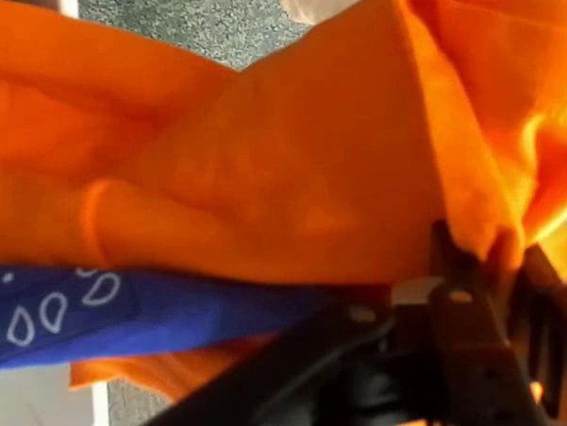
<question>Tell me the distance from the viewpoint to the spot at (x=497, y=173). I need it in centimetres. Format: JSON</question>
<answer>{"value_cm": 14.2}</answer>
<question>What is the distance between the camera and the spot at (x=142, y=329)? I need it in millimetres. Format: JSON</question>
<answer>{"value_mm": 167}</answer>
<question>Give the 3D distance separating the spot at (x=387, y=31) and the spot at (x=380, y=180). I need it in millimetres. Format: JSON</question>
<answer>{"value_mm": 35}</answer>
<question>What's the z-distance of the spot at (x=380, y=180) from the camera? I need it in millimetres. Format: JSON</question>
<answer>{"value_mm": 159}</answer>
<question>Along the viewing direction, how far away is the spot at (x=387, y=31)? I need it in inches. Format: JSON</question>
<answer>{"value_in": 6.2}</answer>
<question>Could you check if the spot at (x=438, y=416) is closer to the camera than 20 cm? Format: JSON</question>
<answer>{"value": true}</answer>
